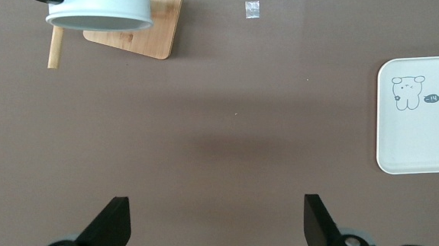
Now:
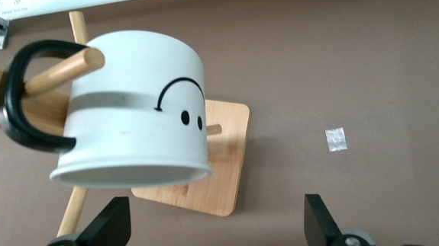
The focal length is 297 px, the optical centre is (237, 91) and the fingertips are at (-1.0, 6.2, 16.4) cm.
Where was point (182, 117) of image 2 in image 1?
out of view
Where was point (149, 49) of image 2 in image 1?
out of view
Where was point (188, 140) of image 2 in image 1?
[138, 3]
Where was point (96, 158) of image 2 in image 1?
[80, 9]
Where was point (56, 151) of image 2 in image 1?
[47, 2]
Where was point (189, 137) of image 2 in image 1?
[139, 1]
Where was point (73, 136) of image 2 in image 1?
out of view
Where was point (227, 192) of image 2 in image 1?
[165, 42]
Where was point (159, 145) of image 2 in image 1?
[120, 5]
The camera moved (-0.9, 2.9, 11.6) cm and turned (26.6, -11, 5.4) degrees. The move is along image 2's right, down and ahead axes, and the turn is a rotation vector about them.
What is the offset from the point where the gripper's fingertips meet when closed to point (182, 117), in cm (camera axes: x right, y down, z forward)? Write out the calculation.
Same point in image 1: out of view, so can't triangulate
Estimated depth ≈ 17.3 cm
Right of the camera = (x - centre x) · depth / focal length = (182 - 237) · 17.3 / 297 = -3.2 cm
Down from the camera = (y - centre y) · depth / focal length = (117 - 91) · 17.3 / 297 = 1.5 cm
Offset = (right, down, depth) - fingertips = (-3.2, 1.5, 17.3) - (-1.0, 6.2, 16.4) = (-2.2, -4.7, 0.9) cm
Between the fingers? no
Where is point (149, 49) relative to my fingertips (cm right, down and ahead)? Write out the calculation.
Same point in image 1: out of view, so can't triangulate
Estimated depth ≈ 17.8 cm
Right of the camera = (x - centre x) · depth / focal length = (149 - 237) · 17.8 / 297 = -5.3 cm
Down from the camera = (y - centre y) · depth / focal length = (49 - 91) · 17.8 / 297 = -2.5 cm
Offset = (right, down, depth) - fingertips = (-5.3, -2.5, 17.8) - (-1.0, 6.2, 16.4) = (-4.3, -8.7, 1.4) cm
Between the fingers? no
